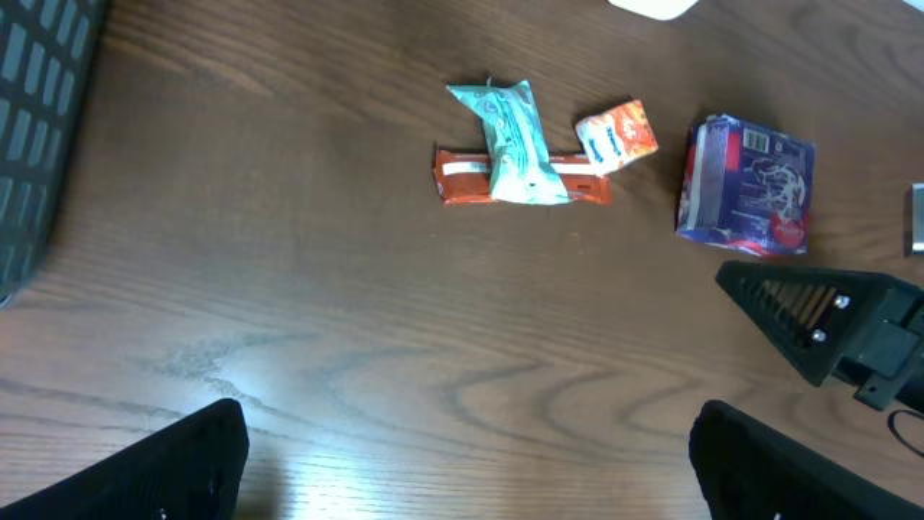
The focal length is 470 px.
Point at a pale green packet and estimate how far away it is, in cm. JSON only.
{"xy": [527, 182], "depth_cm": 37.7}
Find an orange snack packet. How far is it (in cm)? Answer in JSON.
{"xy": [459, 168], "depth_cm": 40.1}
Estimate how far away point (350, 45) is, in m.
0.390
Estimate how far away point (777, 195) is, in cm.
46.4
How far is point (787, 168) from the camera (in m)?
0.471
